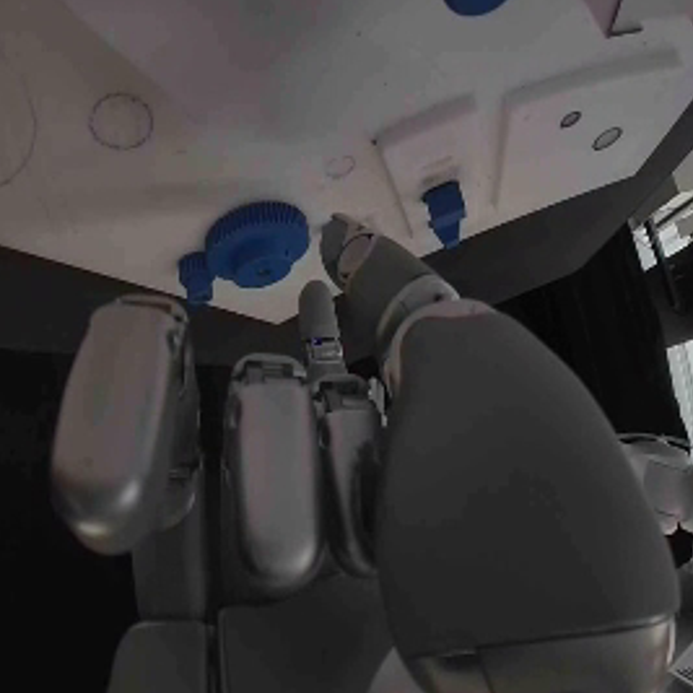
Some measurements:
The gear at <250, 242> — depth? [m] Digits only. 0.181
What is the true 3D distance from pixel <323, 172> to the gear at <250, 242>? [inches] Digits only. 1.9
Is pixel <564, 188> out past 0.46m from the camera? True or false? false
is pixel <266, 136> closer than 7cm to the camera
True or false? false
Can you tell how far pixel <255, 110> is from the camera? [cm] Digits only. 12.2
